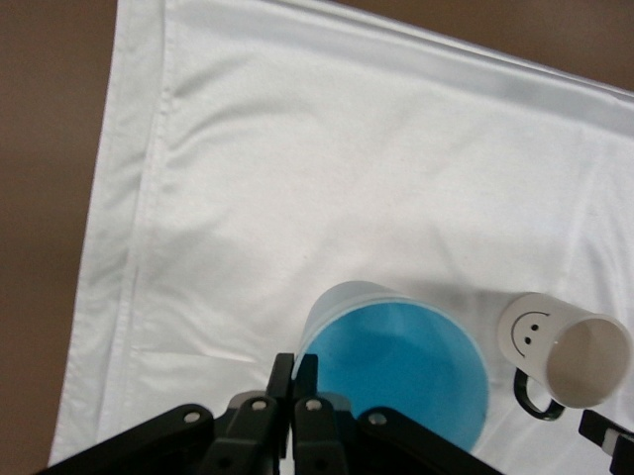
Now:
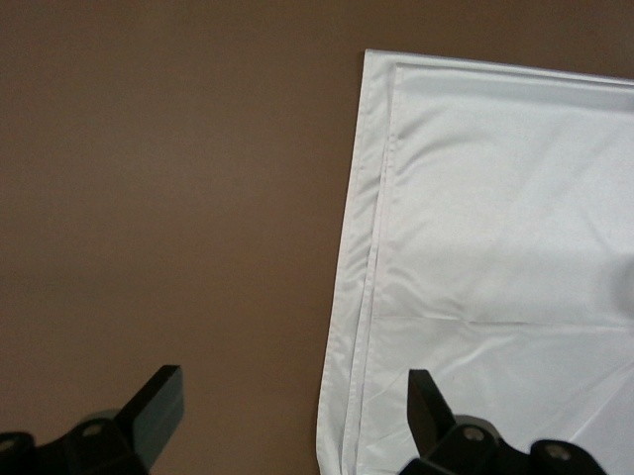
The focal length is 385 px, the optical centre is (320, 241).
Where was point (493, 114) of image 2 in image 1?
[320, 76]
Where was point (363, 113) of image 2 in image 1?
[121, 49]
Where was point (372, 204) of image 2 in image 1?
[134, 190]
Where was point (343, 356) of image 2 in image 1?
[85, 406]
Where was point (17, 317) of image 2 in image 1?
out of view
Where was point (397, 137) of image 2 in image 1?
[174, 93]
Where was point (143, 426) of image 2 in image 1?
on the gripper
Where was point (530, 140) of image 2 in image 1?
[369, 120]
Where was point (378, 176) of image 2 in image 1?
[143, 150]
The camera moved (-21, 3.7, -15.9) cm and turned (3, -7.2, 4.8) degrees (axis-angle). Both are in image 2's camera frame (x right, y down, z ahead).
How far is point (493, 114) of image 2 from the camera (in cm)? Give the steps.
Same point in image 1: (320, 76)
Lens distortion: small
Corrected for the turn = (320, 76) rotated by (-3, 7.2, -4.8) degrees = (355, 97)
Parallax in x = 355 - 493 = -138 px
Pixels from centre = 355 - 320 = 35 px
Depth = (focal length × move right - pixels from centre × move ahead) / parallax = (385 × (-21) - 35 × (-15.9)) / (-138) = (-8085 - (-556.5)) / (-138) = -7528.5 / (-138) = 54.6 cm
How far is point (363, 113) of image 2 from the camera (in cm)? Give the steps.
Same point in image 1: (121, 49)
Lens distortion: small
Corrected for the turn = (121, 49) rotated by (-3, 7.2, -4.8) degrees = (169, 97)
Parallax in x = 169 - 363 = -194 px
Pixels from centre = 169 - 320 = -151 px
Depth = (focal length × move right - pixels from centre × move ahead) / parallax = (385 × (-21) - (-151) × (-15.9)) / (-194) = (-8085 - 2400.9) / (-194) = -10485.9 / (-194) = 54.1 cm
